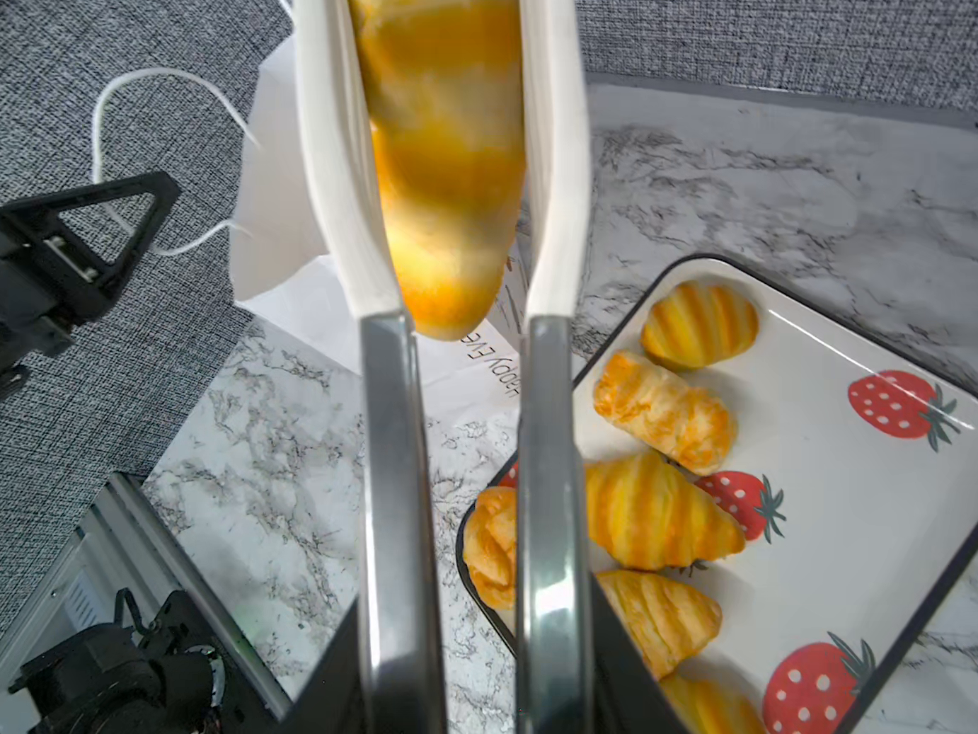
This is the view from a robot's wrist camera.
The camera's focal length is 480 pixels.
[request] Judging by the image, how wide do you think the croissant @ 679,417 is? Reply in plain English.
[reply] In reality, the croissant @ 679,417 is 55 mm wide.
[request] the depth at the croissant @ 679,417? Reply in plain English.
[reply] From where the picture was taken, the croissant @ 679,417 is about 364 mm away.
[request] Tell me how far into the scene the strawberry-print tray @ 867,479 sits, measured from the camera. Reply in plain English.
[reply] Along the camera's viewing axis, the strawberry-print tray @ 867,479 is 343 mm out.
